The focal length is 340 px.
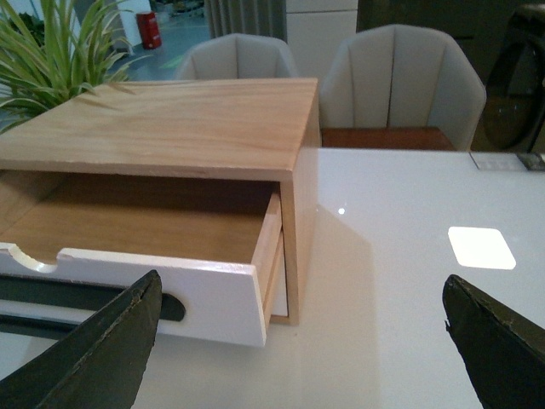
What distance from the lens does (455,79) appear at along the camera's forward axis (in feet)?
3.27

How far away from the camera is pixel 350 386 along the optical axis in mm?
352

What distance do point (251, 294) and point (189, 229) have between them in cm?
16.4

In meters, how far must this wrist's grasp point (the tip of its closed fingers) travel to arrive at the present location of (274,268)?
0.18

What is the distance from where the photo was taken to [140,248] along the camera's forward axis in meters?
0.34

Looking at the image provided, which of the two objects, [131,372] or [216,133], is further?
[216,133]

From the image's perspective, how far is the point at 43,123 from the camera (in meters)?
0.42

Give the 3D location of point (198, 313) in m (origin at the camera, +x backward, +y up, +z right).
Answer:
(-0.232, -0.072, -0.051)

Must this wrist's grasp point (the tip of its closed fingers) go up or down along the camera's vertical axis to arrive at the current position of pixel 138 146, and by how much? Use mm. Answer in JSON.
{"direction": "up", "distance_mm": 83}

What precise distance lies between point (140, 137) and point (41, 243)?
154mm

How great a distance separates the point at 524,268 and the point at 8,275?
59.0 centimetres

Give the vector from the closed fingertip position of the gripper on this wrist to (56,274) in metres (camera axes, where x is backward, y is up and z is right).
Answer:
(-0.142, -0.025, -0.164)

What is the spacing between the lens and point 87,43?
60.1cm

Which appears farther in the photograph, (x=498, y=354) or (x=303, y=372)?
(x=303, y=372)

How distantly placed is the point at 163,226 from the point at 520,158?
2.369 feet

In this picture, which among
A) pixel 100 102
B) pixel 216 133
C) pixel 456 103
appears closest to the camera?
pixel 216 133

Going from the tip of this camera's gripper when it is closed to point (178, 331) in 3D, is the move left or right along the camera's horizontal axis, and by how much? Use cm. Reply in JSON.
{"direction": "left", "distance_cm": 7.7}

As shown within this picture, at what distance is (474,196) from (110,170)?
23.59 inches

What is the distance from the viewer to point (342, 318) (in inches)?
16.45

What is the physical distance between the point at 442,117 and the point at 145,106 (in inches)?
36.79

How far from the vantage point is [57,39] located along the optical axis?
574 mm

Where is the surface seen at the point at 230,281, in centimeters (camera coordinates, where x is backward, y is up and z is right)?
(-20.9, -4.5, -2.6)

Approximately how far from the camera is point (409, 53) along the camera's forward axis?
104.5 centimetres

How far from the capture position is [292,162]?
0.28 m

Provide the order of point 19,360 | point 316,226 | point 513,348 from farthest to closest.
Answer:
point 316,226
point 19,360
point 513,348

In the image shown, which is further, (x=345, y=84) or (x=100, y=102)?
(x=345, y=84)

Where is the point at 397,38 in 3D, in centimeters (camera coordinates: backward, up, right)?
(-104.8, 52.9, 38.8)
